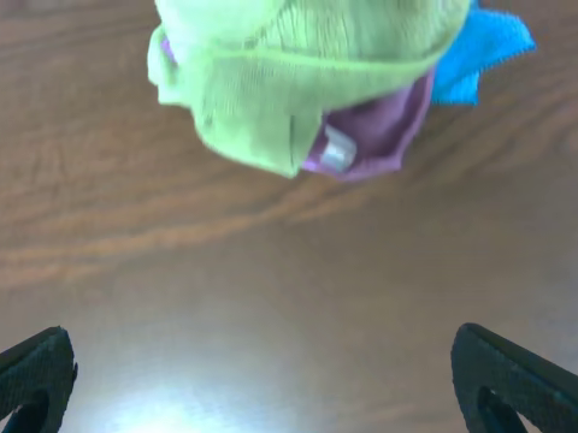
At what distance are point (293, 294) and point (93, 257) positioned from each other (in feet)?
0.524

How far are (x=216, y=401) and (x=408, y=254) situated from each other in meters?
0.182

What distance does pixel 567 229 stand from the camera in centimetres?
31.1

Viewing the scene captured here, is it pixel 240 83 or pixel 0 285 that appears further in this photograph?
pixel 0 285

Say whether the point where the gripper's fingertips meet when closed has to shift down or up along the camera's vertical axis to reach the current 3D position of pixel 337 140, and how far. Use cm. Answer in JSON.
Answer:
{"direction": "up", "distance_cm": 8.1}

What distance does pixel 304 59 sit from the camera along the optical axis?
8.34 inches

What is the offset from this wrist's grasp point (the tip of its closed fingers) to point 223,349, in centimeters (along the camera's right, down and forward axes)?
(-4.1, 6.6, 19.6)

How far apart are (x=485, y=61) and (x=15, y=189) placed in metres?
0.368

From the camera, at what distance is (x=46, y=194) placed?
302mm

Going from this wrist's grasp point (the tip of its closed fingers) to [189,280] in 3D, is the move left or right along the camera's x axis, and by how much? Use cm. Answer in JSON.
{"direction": "left", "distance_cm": 6.9}

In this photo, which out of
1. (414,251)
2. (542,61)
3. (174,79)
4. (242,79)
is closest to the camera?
(242,79)

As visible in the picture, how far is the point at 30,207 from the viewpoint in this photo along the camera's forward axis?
0.300 metres

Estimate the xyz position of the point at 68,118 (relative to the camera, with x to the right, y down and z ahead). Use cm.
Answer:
(-18.5, -8.2, 31.1)

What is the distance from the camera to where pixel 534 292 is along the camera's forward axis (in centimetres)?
30.4

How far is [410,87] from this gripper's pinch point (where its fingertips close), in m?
0.204

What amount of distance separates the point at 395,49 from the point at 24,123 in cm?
29.5

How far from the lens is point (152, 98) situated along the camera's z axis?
1.034ft

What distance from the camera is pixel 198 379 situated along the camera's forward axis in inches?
11.32

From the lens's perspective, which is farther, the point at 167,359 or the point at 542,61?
the point at 542,61

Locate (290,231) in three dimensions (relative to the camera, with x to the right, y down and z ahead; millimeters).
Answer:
(1, 12, 305)

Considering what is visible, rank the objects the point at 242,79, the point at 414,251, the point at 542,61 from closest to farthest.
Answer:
the point at 242,79, the point at 414,251, the point at 542,61

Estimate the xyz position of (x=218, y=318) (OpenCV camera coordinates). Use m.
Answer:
(-0.054, 0.077, 0.294)

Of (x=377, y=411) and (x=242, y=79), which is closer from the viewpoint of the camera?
(x=242, y=79)

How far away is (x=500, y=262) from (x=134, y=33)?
0.349 m

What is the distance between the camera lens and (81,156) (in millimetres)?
307

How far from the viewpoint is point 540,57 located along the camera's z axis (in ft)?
1.080

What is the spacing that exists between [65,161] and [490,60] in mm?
326
